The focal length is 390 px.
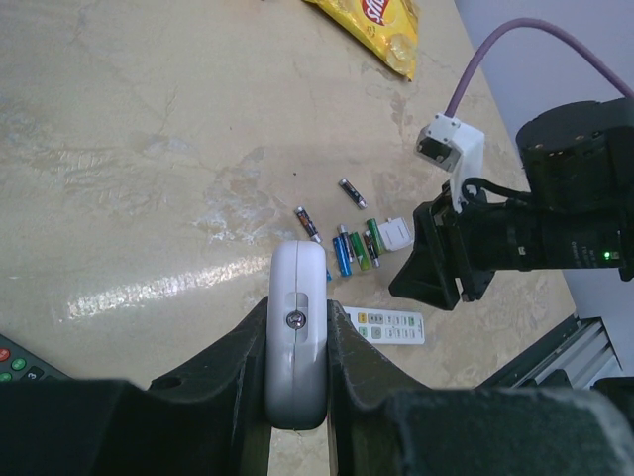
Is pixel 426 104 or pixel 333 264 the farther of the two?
pixel 426 104

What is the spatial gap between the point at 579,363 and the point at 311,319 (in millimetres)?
689

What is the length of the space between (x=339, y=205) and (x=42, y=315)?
0.291 meters

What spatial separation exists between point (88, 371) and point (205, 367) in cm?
24.4

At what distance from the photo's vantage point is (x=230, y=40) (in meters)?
0.420

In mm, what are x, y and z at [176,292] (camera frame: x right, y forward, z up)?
(-121, 317, -42)

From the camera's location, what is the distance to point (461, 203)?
0.322m

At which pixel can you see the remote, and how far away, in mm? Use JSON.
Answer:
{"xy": [297, 287], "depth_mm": 109}

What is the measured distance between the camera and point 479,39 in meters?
0.772

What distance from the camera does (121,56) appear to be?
1.135ft

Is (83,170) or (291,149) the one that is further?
(291,149)

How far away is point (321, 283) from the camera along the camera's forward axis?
0.111 metres

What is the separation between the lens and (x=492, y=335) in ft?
1.738

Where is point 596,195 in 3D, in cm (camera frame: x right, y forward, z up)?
(17.6, 24.5, 2.9)

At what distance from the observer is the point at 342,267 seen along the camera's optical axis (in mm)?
411

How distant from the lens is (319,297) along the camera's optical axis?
0.109m

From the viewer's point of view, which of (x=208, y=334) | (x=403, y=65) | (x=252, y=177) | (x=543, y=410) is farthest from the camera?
(x=403, y=65)

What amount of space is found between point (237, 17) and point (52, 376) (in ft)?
1.301
